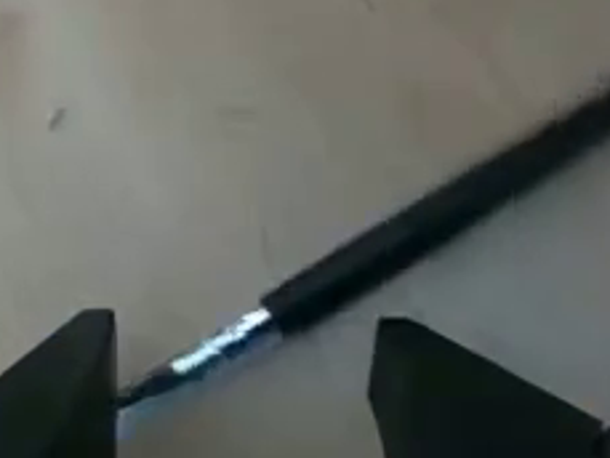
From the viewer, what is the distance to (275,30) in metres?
0.134

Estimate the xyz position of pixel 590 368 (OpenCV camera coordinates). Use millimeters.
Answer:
(36, 18, 117)

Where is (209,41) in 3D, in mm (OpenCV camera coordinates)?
(-15, -30, 134)

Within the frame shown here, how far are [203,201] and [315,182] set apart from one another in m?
0.017

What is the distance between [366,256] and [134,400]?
0.038 metres

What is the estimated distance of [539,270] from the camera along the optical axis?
4.78 inches

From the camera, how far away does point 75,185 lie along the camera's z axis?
12.9cm

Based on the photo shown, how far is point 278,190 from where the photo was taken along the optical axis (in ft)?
0.416

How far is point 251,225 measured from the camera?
0.412ft

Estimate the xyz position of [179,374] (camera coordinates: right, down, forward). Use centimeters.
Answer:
(-1.8, 2.0, 12.0)

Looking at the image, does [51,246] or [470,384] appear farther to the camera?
[51,246]

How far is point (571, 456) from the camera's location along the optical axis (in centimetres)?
7.4

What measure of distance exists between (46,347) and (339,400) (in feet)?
0.142

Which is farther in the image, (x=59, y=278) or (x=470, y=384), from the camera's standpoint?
(x=59, y=278)

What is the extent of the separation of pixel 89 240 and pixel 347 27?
51 millimetres

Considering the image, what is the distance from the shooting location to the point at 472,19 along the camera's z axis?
132 millimetres

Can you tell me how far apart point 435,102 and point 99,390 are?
0.067 metres

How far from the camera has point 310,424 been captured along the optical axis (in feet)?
0.385

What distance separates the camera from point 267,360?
0.394ft
